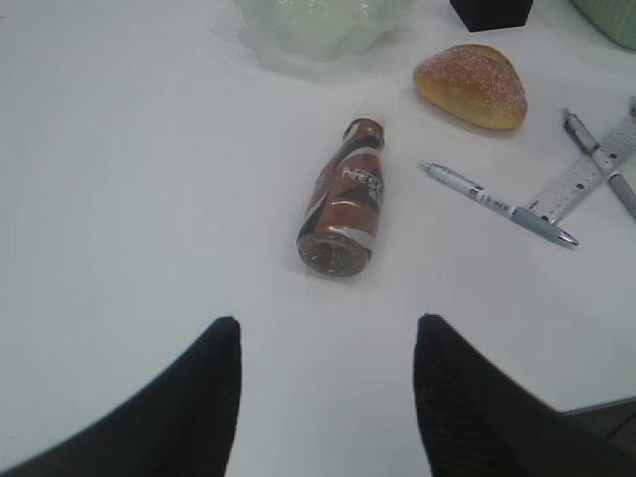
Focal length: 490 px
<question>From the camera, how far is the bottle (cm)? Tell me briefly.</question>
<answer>Looks like 36.4 cm.</answer>
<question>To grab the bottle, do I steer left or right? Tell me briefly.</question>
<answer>For the bottle, it's right.</answer>
